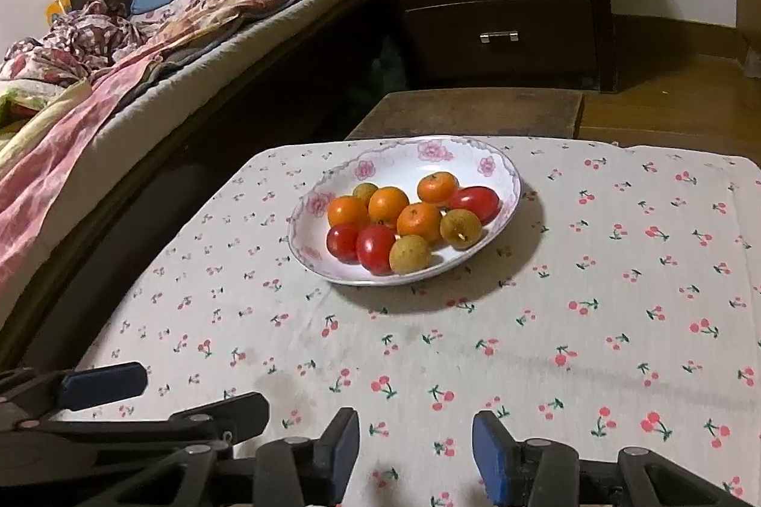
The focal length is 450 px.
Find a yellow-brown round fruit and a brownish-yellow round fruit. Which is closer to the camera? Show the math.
Yellow-brown round fruit: pixel (364, 189), depth ≈ 37.2 cm
Brownish-yellow round fruit: pixel (461, 230), depth ≈ 30.8 cm
Depths: 30.8 < 37.2
Closer to the camera: brownish-yellow round fruit
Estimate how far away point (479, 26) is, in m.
0.932
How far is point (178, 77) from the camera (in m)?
0.477
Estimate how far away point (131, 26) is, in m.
0.967
